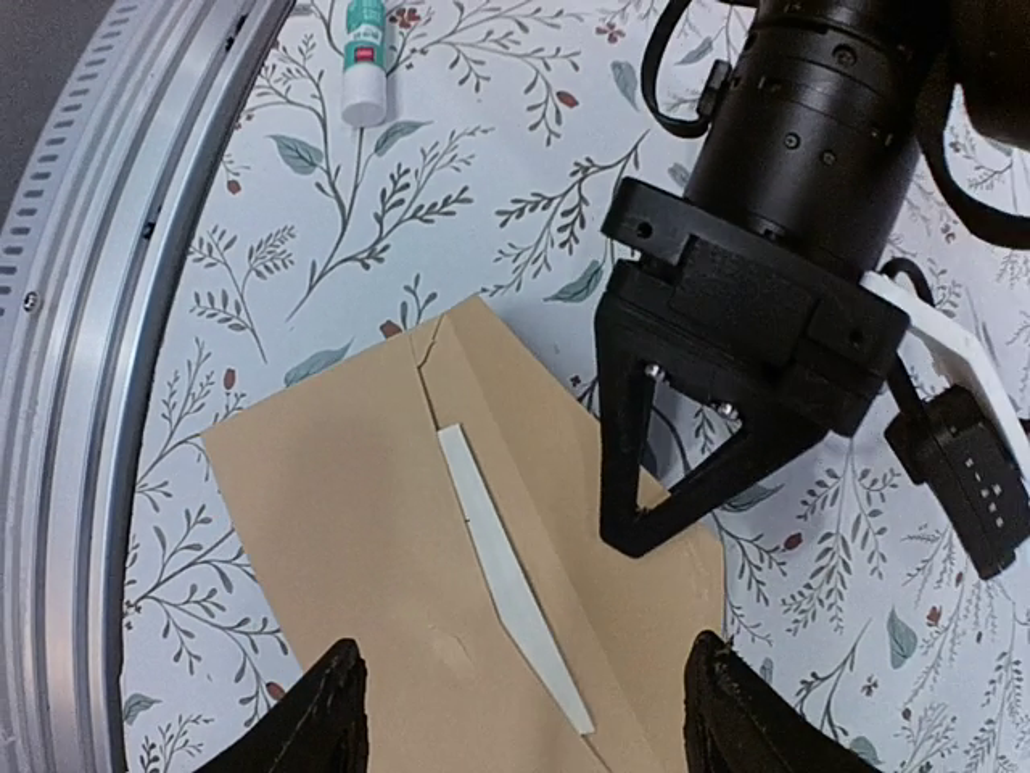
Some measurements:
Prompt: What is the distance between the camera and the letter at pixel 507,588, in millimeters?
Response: 186 mm.

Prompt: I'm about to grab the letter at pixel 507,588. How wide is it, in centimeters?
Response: 1.4 cm.

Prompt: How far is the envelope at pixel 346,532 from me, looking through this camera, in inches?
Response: 7.3 in.

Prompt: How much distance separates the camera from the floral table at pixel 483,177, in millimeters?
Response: 219 mm.

